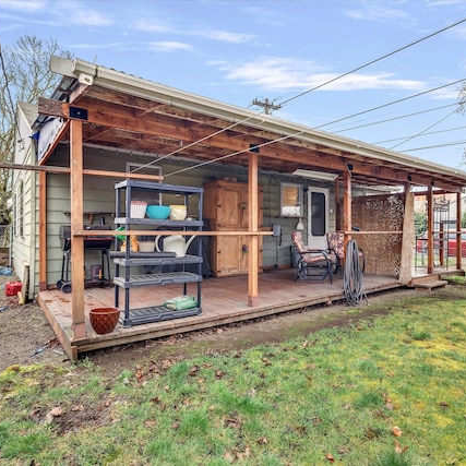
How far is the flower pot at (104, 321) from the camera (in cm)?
296.5
